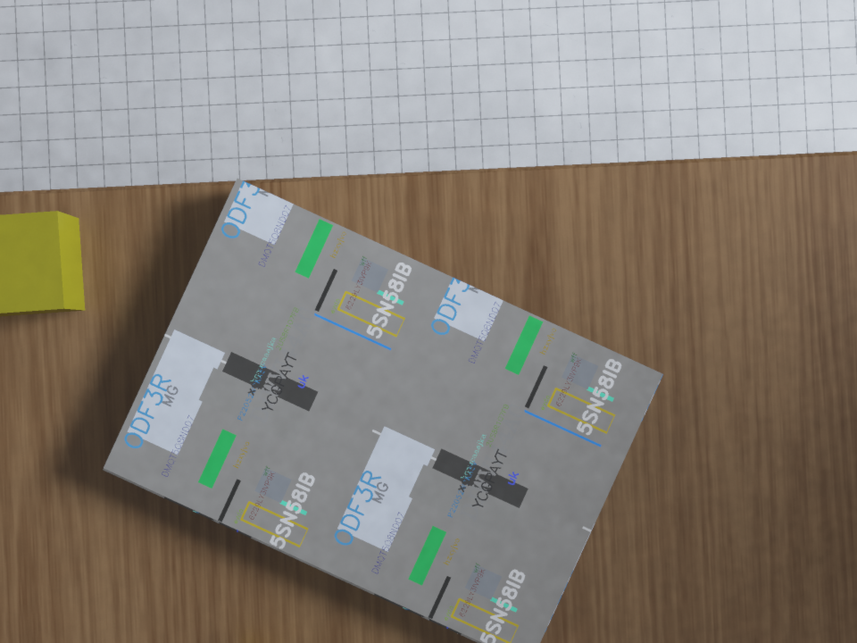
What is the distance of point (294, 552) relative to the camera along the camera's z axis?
702 mm

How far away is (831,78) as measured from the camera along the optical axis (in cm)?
137.3

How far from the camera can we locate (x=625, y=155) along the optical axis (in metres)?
1.373

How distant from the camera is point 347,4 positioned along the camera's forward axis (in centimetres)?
137.4

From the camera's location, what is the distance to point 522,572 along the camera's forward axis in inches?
27.64

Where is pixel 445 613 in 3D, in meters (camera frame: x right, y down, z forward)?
(0.008, 0.127, 0.702)

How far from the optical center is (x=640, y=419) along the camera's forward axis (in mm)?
703

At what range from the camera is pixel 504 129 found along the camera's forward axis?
1.373m

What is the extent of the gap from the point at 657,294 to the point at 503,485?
113 millimetres

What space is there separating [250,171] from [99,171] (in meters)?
0.128

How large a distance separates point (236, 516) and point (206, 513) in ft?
0.042

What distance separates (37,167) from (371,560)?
2.542 ft

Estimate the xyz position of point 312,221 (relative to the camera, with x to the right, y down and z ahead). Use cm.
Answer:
(-5.0, -4.3, 70.4)

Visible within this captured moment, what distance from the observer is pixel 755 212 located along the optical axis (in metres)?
0.731

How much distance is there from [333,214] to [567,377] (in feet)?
0.425

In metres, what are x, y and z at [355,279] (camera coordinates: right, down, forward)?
(-0.032, -0.019, 0.703)

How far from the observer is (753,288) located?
2.396 ft

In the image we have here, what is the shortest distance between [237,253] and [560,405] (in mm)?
156
